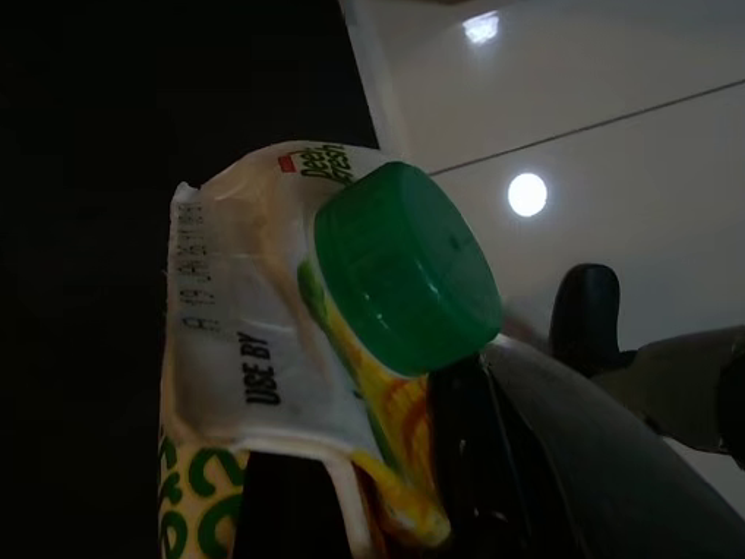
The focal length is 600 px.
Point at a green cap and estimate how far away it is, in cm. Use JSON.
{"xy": [407, 275], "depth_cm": 6.9}
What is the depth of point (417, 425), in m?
0.074
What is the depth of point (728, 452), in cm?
37.6
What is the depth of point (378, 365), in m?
0.074
